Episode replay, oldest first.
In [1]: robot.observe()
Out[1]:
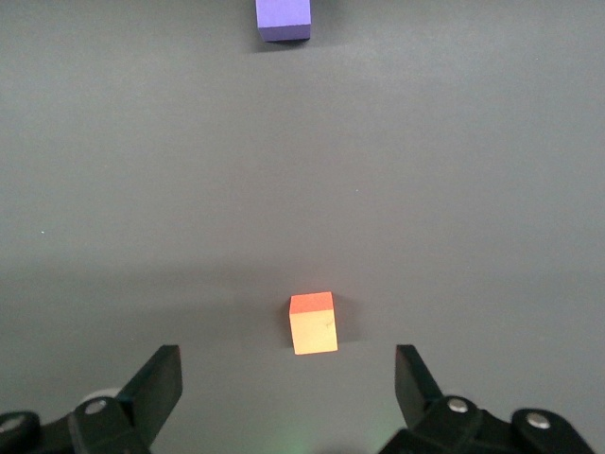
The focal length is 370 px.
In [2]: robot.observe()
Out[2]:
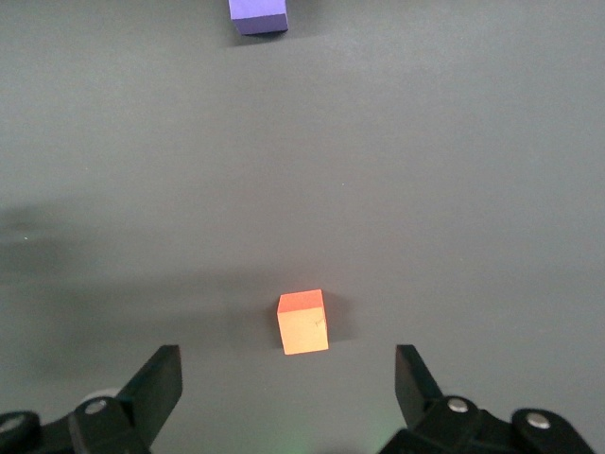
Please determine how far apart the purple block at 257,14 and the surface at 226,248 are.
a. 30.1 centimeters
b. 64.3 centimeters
a. 30.1 centimeters
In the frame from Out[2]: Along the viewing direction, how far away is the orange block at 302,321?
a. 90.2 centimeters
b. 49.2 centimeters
b. 49.2 centimeters
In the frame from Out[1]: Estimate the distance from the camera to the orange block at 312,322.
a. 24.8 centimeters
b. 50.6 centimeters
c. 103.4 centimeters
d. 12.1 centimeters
b. 50.6 centimeters
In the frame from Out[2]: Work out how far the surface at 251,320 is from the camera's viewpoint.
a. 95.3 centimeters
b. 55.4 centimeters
b. 55.4 centimeters
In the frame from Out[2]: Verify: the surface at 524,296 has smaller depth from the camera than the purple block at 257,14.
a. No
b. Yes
a. No
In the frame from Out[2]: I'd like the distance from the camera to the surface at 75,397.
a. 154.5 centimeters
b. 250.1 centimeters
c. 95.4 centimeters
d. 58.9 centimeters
d. 58.9 centimeters
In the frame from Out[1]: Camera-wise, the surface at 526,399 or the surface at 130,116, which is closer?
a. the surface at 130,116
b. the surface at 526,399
a. the surface at 130,116
